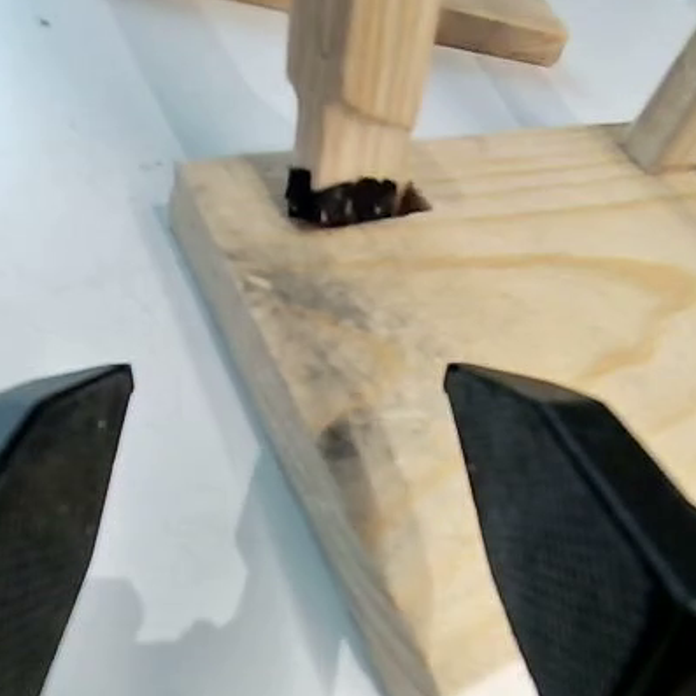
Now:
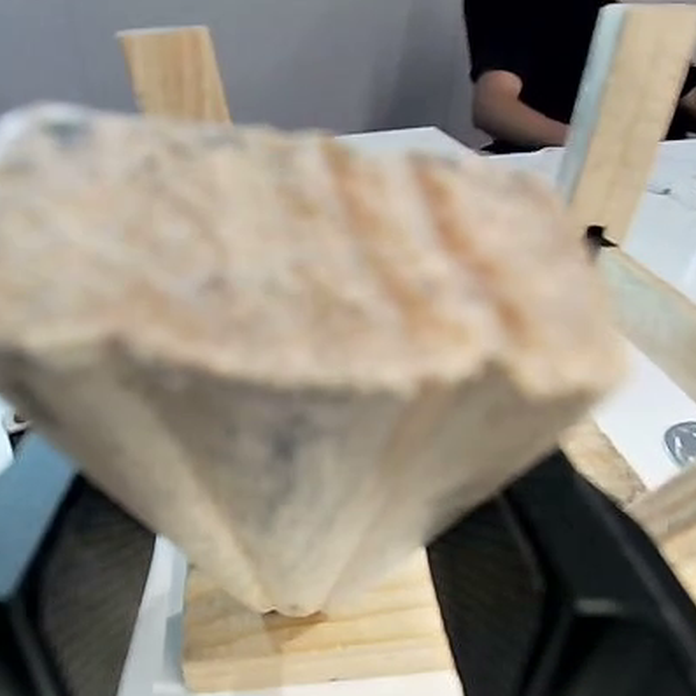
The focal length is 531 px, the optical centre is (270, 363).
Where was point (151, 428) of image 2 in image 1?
moved
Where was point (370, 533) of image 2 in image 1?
moved
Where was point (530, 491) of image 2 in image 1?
on the gripper
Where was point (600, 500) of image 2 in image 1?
on the gripper
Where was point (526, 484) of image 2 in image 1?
on the gripper
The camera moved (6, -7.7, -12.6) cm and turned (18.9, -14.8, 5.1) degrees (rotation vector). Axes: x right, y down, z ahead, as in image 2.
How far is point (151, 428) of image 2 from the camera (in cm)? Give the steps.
Match in image 1: it moved, so can't triangulate
Depth by eye ~ 5.1 cm
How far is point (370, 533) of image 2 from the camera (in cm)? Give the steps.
Match in image 1: it moved, so can't triangulate
Depth by eye ~ 7.2 cm
